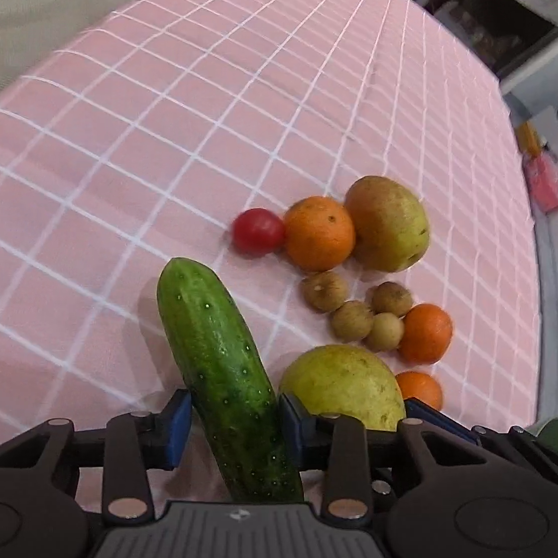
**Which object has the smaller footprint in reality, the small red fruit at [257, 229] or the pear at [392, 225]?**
the small red fruit

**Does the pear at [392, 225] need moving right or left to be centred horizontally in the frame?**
left

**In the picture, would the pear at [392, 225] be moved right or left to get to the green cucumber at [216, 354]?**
left

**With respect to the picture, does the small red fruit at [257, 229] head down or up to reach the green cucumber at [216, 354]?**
down

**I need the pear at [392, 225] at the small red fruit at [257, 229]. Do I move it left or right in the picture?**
left

